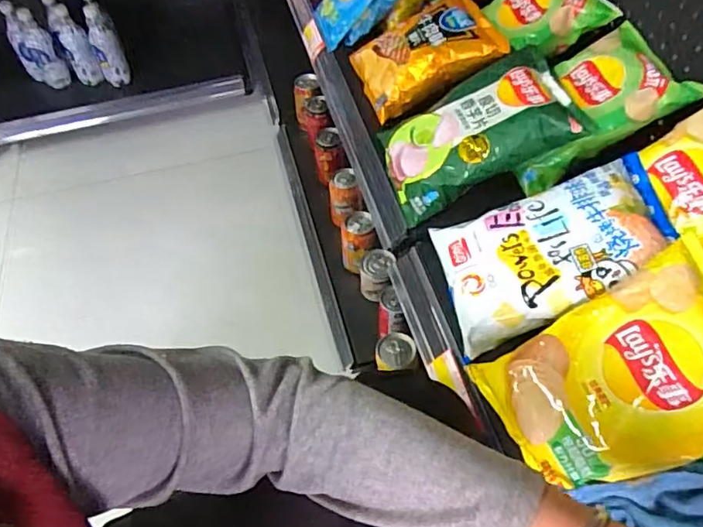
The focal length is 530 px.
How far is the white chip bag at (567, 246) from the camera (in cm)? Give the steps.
Endpoints: (450, 299), (667, 217)
Actual span ≈ 24.1 cm
Apparent span = √((667 - 450)² + (299 - 217)²) = 232 px
Distance from the camera = focal length × actual span / apparent span = 530 × 24.1 / 232 = 55.1 cm
